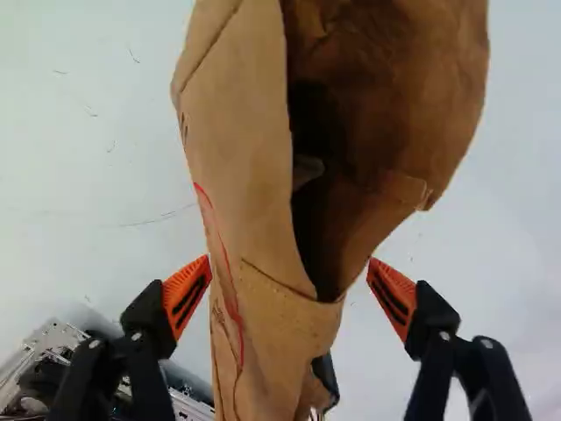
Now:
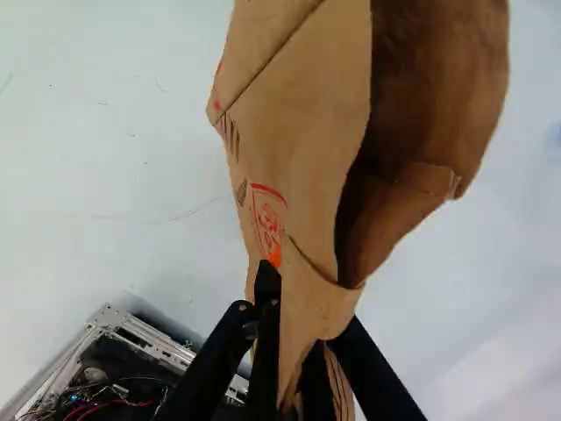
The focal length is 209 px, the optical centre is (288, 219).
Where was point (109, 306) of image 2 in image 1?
[55, 323]
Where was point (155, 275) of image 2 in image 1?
[116, 288]
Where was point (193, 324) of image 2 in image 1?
hidden
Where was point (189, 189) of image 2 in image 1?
[164, 190]
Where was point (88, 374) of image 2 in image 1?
[25, 405]
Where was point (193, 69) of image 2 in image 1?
[178, 39]
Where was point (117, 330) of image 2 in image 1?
[63, 352]
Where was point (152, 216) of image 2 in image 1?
[114, 217]
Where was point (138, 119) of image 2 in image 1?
[103, 96]
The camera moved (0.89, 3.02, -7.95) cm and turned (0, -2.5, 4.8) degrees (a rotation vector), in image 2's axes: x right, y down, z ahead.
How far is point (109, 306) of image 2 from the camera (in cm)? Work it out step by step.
Match in image 1: (55, 323)
Lens distortion: too large to triangulate
Depth by eye: about 47.0 cm
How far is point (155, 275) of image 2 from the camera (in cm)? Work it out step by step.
Match in image 1: (116, 288)
Lens distortion: small
Without the rotation = (116, 288) rotated by (0, 2.5, -4.8) degrees = (137, 299)
Shift in y = 299 - 275 = 24 px
Pixels from centre = 299 - 219 = 80 px
Depth = (focal length * move down - pixels from centre * move ahead) / shift = (209 * 3.02 - 80 * (-7.95)) / 24 = (631.18 - (-636)) / 24 = 1267.18 / 24 = 52.8 cm
